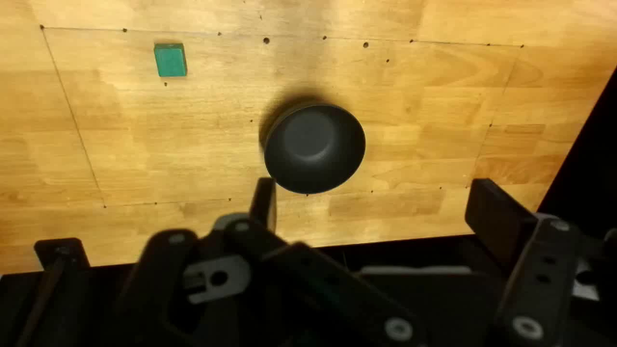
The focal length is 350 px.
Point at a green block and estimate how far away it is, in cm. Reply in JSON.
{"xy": [170, 60], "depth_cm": 43.2}
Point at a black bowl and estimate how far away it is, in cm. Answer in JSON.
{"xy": [314, 149], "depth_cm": 53.6}
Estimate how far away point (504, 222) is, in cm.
13.2
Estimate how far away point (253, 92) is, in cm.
48.4
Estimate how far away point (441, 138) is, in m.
0.575
